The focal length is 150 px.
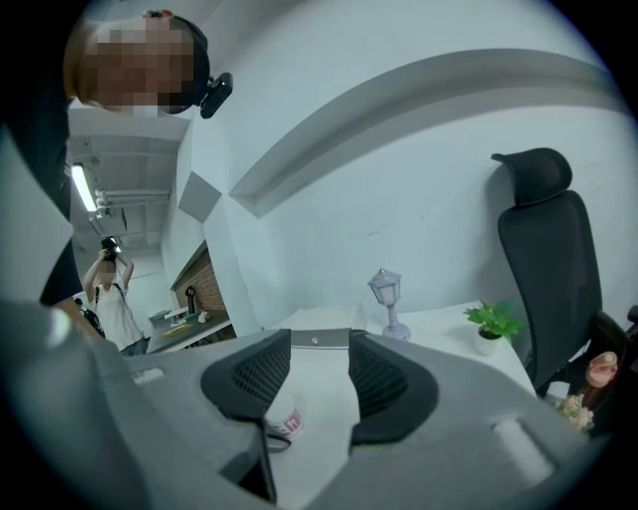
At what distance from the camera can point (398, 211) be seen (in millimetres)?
474

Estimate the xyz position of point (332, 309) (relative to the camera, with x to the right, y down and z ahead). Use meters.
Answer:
(0.041, 0.193, 0.510)

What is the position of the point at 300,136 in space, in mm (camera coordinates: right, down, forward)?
(-78, -454, 491)

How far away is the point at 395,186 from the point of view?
18.17 inches

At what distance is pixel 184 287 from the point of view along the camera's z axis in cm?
246.2

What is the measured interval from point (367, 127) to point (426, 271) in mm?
574

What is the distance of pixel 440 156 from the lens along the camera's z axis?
0.364 meters

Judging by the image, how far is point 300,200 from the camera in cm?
66.2

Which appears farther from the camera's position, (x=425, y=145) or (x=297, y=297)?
(x=297, y=297)

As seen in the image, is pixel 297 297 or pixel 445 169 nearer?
pixel 445 169

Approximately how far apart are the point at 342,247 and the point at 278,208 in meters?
0.391

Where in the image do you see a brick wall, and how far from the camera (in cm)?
(204, 284), 163.2 cm

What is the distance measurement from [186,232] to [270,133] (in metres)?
1.639

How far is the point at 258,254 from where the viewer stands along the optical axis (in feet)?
2.554

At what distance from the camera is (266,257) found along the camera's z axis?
32.08 inches

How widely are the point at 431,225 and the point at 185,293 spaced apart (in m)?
3.188

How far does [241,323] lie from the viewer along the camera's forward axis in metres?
0.798
